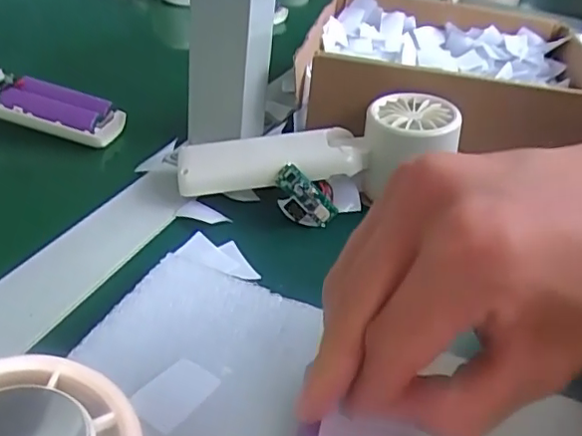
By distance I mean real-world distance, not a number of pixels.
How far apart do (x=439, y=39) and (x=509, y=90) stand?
0.178 metres

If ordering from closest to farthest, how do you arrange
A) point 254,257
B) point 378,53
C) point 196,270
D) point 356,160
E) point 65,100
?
point 196,270, point 254,257, point 356,160, point 65,100, point 378,53

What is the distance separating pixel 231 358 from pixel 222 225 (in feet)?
0.332

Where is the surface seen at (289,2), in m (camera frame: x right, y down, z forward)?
(-0.003, -0.381, 1.029)

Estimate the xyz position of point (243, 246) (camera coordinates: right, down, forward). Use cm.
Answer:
(-2.5, 1.5, 31.1)

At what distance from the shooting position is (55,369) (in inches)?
6.05

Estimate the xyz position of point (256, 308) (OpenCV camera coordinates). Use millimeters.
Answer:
(-15, 40, 259)

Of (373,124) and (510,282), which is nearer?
(510,282)

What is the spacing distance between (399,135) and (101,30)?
2.342 ft

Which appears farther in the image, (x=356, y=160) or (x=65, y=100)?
(x=65, y=100)

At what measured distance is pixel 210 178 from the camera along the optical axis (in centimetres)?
33.2

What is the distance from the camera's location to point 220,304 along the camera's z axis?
10.22 inches

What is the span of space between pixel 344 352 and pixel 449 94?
0.241 meters

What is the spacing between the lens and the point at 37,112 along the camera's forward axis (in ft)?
1.253

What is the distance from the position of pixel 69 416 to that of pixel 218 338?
0.102 metres

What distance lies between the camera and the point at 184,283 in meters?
0.266

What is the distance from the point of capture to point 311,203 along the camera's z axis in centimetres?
32.9

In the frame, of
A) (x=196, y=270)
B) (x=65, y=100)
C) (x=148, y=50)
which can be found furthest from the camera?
(x=148, y=50)

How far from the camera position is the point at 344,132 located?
353 millimetres

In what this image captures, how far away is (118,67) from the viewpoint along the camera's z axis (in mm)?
938

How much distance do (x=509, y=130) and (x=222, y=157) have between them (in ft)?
0.622

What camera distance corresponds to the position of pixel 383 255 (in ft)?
0.522

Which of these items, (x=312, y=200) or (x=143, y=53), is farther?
(x=143, y=53)
